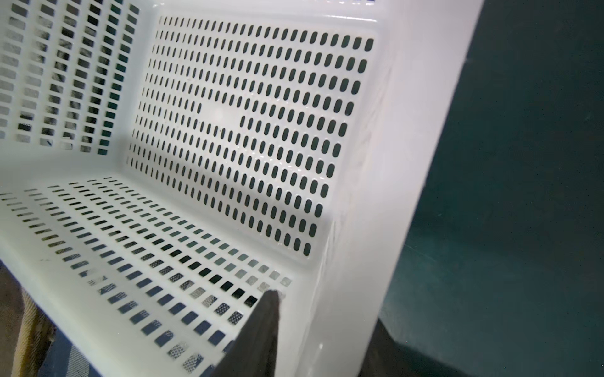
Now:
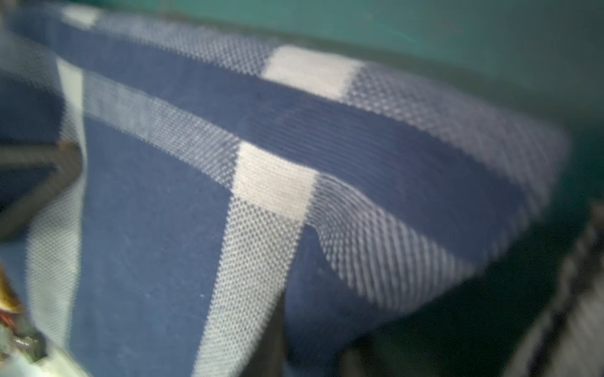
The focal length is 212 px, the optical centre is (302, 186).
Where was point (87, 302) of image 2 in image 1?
out of view
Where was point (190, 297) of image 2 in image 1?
out of view
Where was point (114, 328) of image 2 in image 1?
out of view
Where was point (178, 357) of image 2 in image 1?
out of view
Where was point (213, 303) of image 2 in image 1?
out of view
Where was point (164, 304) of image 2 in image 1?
out of view
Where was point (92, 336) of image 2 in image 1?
out of view
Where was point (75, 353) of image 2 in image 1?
out of view
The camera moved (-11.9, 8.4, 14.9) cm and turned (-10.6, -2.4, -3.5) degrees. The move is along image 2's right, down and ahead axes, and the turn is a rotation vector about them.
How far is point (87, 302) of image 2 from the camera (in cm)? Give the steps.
In image 1: out of view, so can't triangulate
Depth by eye ≈ 13.2 cm
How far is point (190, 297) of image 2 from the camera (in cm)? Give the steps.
In image 1: out of view, so can't triangulate
Depth by eye ≈ 10.4 cm
